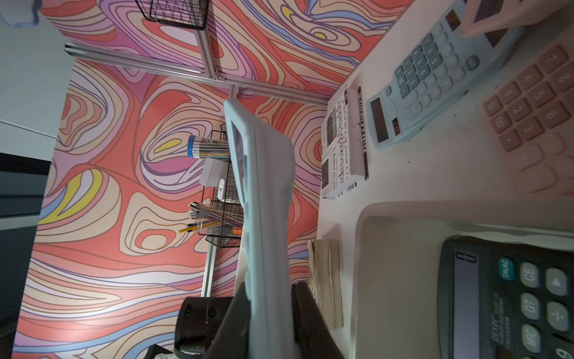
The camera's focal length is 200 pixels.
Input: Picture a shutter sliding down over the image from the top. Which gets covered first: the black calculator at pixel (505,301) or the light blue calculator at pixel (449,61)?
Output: the light blue calculator
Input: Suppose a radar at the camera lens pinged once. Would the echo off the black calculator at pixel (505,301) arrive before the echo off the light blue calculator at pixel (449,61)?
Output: yes
